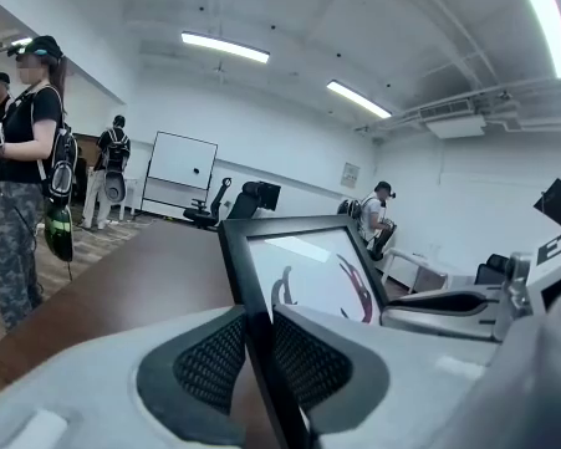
**Need the farther of the surface at [212, 110] and the surface at [275, 230] from the camera. Reply in plain English.**
Seen from the camera, of the surface at [212, 110] and the surface at [275, 230] the further one is the surface at [212, 110].

**How far back from the lens is the surface at [387, 180]? Reply in plain English.**
The camera's distance to the surface at [387, 180] comes out to 4.06 meters.

**Calculate the distance from the surface at [387, 180] to the surface at [156, 154]. Reply in plain English.**
The real-world distance between the surface at [387, 180] and the surface at [156, 154] is approximately 4.95 meters.

**Report the depth value at the surface at [113, 277]. Reply in plain English.**
The camera's distance to the surface at [113, 277] comes out to 0.38 meters.

**How far away from the viewer does the surface at [346, 188] sit? Reply in plain English.**
The surface at [346, 188] lies at roughly 4.34 meters from the camera.

